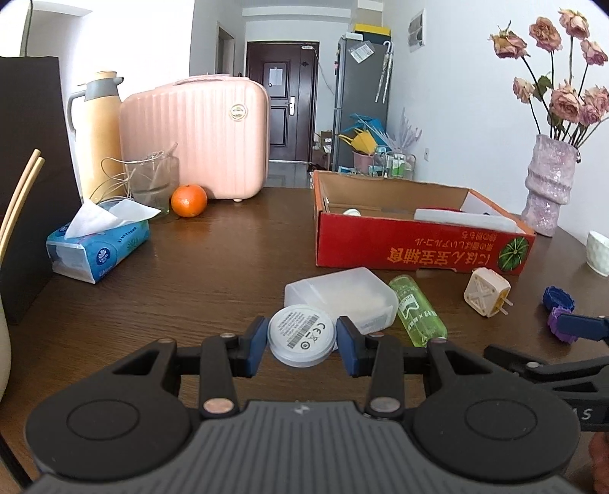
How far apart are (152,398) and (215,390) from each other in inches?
0.66

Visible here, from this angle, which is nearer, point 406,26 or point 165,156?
point 165,156

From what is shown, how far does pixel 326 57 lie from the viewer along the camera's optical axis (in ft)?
12.49

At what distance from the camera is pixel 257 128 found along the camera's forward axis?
1.551 ft

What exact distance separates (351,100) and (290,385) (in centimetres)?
310.2

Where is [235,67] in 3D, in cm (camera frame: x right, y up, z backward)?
(-100.2, 275.6, -349.2)

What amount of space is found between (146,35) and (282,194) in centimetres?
286.6

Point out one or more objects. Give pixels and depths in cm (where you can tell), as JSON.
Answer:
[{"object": "black bag", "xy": [44, 114]}, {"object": "translucent white plastic box", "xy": [343, 295], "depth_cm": 23.5}, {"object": "pink suitcase", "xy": [198, 137], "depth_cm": 46.7}, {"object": "white cup", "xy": [598, 253]}, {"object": "white round disc", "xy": [302, 333], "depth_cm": 13.6}]

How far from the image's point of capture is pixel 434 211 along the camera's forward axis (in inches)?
16.40

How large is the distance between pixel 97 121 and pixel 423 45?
221.9cm

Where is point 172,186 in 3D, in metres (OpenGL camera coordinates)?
(-0.245, 0.126, -0.489)

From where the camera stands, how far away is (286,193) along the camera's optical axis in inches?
23.68

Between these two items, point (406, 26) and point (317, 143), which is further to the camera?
point (317, 143)

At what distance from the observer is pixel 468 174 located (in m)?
1.26

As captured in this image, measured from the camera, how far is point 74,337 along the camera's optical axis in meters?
0.21

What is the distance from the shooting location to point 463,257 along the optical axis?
13.25 inches

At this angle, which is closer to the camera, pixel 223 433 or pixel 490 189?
pixel 223 433

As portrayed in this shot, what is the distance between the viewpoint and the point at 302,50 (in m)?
3.79
